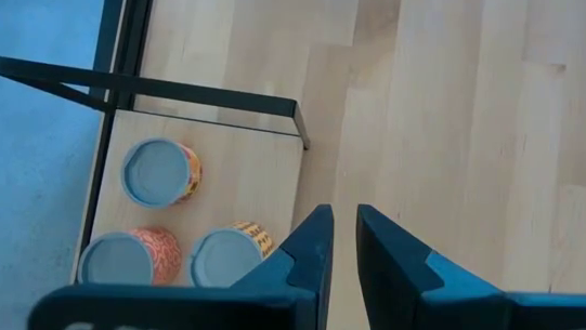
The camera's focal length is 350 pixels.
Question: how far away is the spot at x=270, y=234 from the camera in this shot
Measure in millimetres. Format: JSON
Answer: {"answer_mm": 343}

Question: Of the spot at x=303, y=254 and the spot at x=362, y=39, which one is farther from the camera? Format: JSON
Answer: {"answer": "spot at x=362, y=39"}

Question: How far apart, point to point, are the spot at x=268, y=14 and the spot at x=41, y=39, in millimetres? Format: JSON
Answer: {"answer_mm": 1354}

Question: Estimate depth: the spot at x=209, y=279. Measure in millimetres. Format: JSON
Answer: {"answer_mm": 288}

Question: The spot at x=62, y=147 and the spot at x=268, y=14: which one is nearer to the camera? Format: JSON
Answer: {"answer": "spot at x=268, y=14"}

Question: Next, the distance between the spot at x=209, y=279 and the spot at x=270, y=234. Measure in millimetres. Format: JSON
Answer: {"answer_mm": 76}

